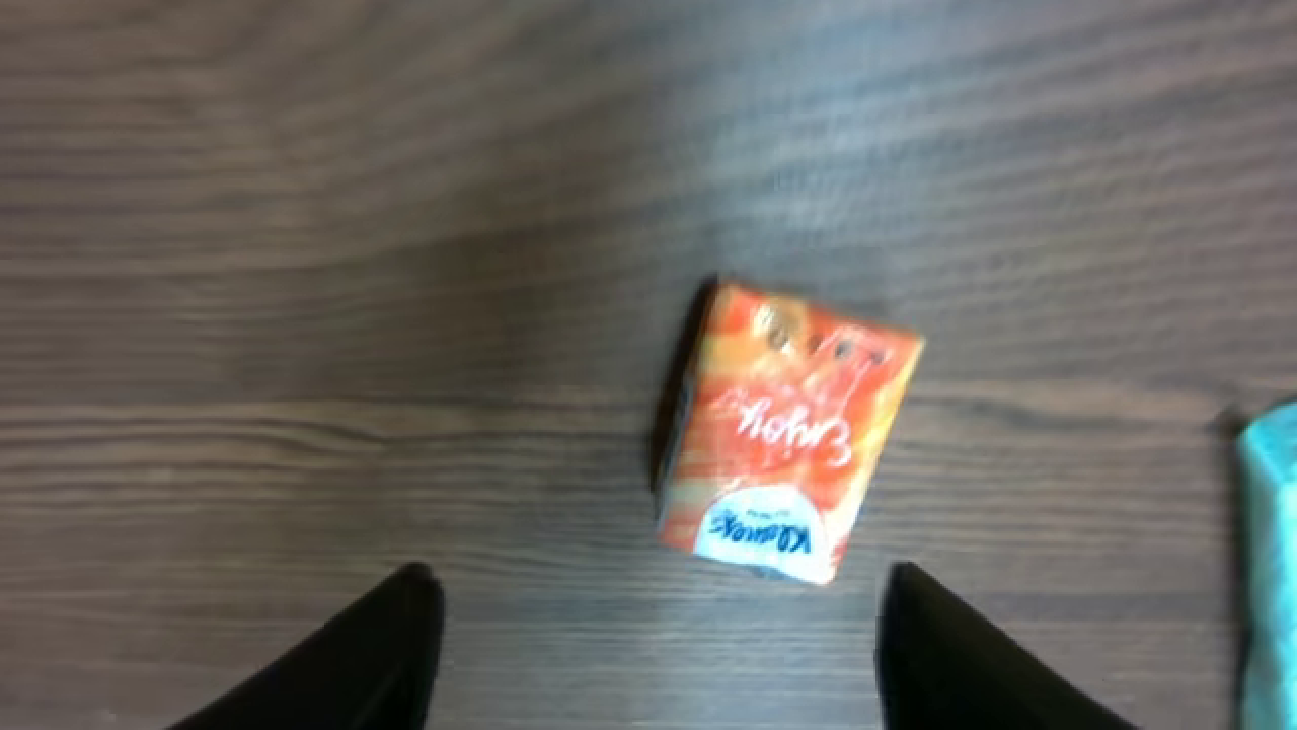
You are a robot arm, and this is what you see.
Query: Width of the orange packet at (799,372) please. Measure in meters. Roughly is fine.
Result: Approximately 0.05m.
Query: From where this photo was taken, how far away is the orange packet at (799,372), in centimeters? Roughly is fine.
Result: Approximately 17cm.
